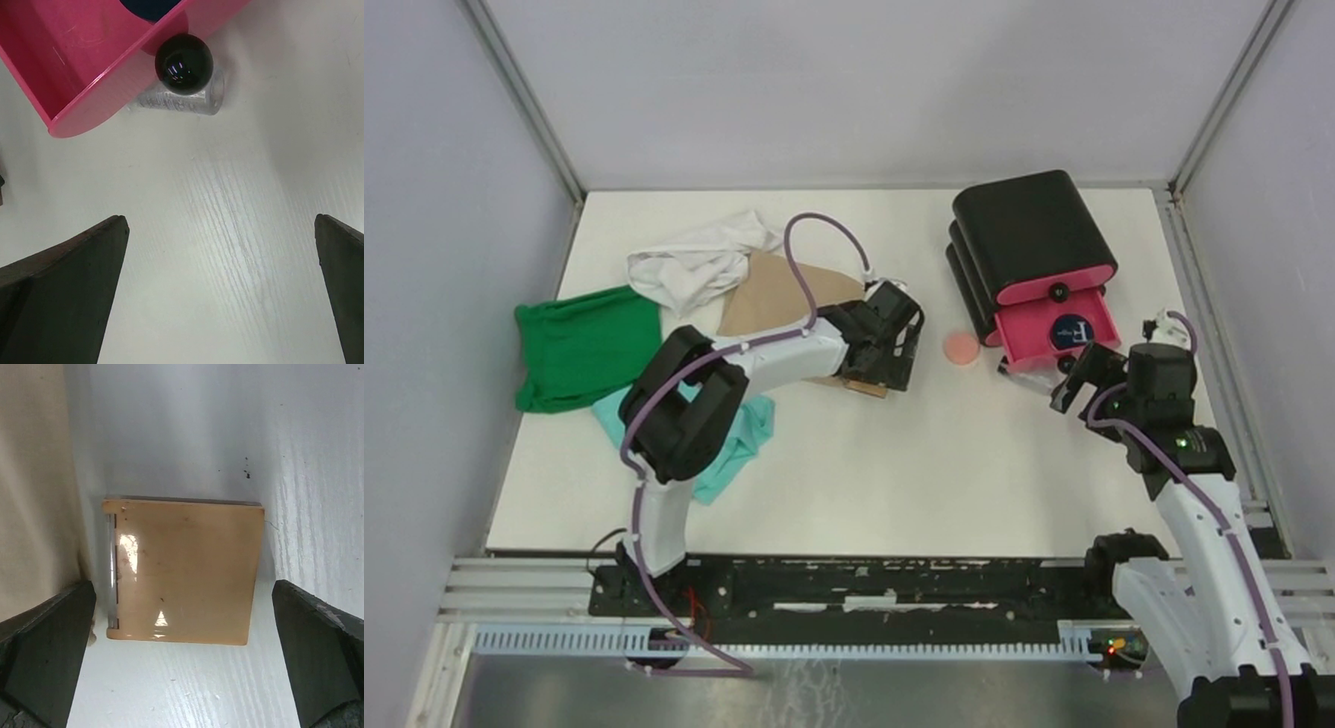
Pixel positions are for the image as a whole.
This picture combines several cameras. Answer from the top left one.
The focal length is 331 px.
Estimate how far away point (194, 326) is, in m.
0.29
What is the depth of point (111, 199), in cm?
29.9
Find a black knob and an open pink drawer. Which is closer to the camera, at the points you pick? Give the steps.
Black knob: pixel (183, 63), depth ≈ 16.4 cm
Open pink drawer: pixel (91, 61), depth ≈ 20.5 cm
Depths: 16.4 < 20.5
Closer: black knob
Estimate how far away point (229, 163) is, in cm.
25.8
